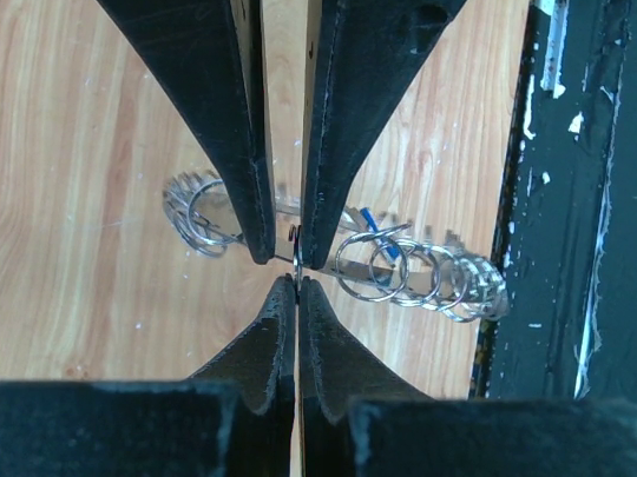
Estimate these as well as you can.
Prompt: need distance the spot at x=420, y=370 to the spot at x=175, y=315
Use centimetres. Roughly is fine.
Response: about 18 centimeters

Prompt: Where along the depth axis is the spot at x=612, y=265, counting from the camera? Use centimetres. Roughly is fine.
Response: about 37 centimeters

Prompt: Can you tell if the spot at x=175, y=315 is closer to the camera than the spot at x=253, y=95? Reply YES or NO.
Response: NO

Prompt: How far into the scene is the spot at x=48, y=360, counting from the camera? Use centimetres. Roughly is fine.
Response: about 35 centimeters

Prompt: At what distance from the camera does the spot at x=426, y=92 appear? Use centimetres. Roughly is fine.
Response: about 36 centimeters

